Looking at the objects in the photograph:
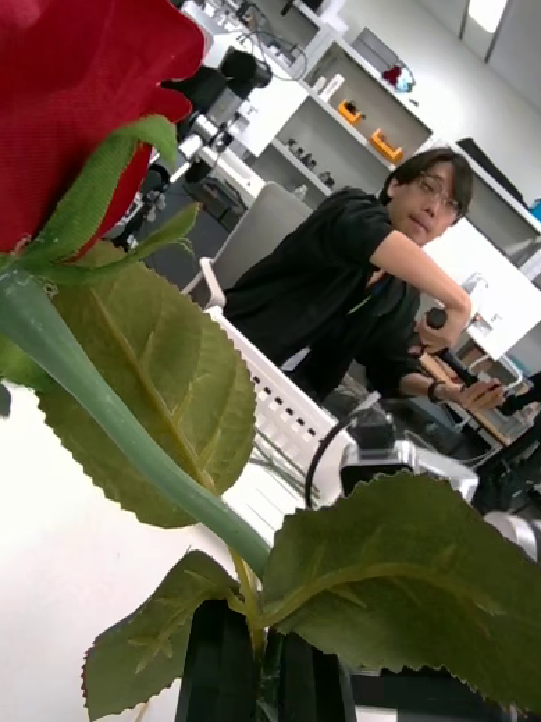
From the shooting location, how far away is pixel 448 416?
15.187 ft

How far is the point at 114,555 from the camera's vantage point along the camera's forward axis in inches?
21.48

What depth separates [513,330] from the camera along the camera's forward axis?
10.425ft

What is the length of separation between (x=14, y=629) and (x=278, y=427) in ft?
1.765

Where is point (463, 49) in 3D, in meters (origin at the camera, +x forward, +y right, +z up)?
(5.061, 1.841, 2.972)

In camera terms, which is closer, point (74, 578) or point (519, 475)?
point (74, 578)

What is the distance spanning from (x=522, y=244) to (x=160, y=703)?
533.7cm

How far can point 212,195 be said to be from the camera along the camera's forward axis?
4861 mm

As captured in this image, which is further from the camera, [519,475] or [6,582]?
[519,475]

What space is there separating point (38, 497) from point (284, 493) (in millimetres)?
402

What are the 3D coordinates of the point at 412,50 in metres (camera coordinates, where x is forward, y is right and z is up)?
(5.157, 1.375, 3.011)

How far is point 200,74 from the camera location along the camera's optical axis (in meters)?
1.981

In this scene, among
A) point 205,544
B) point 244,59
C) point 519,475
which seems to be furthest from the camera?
point 244,59

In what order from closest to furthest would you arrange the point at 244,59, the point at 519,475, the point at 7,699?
the point at 7,699, the point at 519,475, the point at 244,59

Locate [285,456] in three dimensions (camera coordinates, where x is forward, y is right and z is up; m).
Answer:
(0.913, 0.025, -0.159)

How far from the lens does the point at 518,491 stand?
0.945 meters

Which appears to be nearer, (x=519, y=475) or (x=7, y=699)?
(x=7, y=699)

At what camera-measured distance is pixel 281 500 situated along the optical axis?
0.819m

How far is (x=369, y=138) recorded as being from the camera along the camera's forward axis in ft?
16.890

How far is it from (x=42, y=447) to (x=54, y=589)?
160 millimetres

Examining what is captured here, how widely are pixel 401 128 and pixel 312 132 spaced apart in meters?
0.843

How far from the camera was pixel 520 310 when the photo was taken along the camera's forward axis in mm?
3155

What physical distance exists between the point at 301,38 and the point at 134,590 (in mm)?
5602
